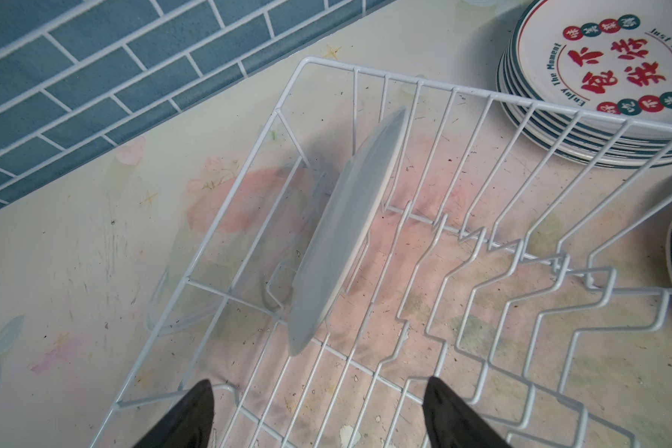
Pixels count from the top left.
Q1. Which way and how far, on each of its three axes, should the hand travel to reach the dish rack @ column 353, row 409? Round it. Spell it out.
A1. Four centimetres right, then fifteen centimetres down, then nine centimetres forward

